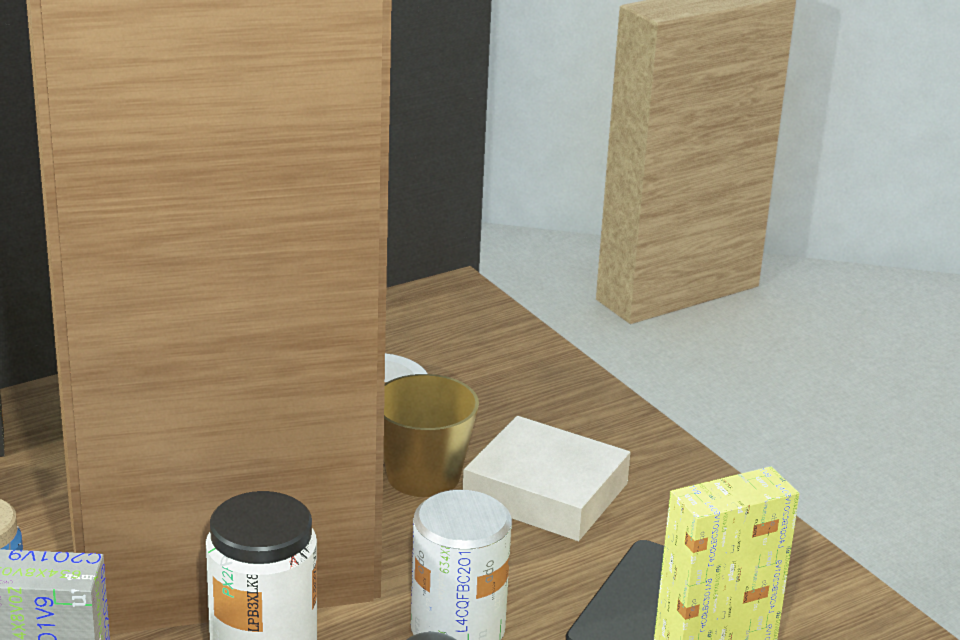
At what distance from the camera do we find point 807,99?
389.2 centimetres

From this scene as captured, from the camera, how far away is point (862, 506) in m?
3.233

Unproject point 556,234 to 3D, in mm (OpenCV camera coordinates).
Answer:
(172, -192, 4118)

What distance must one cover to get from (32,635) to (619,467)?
1.877 ft

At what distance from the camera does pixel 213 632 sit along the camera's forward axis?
1332 mm

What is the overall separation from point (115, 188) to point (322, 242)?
151 millimetres

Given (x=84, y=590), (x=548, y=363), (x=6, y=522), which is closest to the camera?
(x=84, y=590)

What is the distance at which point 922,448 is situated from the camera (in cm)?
340.5

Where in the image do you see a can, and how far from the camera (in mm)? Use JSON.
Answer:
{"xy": [460, 566], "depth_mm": 1359}

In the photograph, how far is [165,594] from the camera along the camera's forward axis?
1.408 m

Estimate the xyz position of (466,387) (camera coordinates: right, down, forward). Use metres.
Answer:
(-0.012, 0.059, 1.603)

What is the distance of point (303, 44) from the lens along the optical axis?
121.8 centimetres

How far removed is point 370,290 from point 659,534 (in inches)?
15.26

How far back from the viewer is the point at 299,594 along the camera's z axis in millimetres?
1307

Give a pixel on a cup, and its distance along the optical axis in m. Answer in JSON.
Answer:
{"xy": [427, 449], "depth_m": 1.555}

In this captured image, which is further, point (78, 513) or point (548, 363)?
point (548, 363)

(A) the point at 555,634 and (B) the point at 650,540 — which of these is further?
(B) the point at 650,540

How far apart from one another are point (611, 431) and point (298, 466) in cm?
40.7

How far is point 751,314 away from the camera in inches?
150.77
